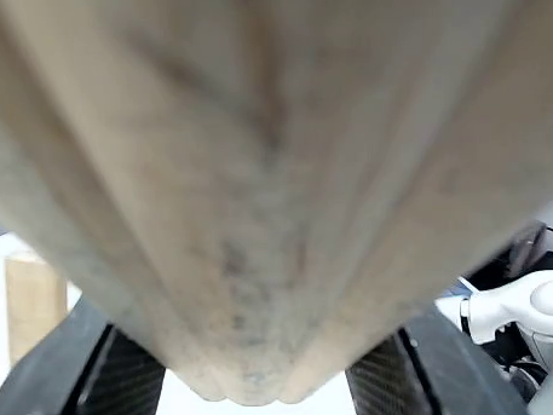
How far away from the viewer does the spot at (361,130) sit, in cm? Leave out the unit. 3.9
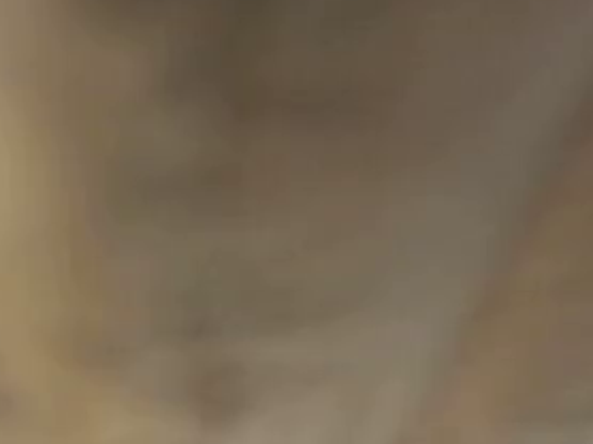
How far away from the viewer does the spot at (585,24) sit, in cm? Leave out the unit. 4.5
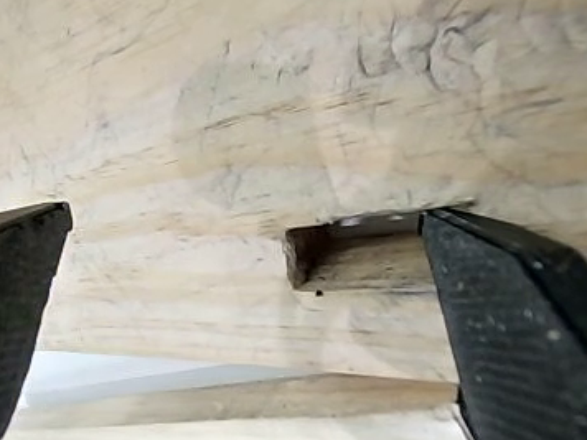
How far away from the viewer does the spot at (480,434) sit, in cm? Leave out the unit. 8.2
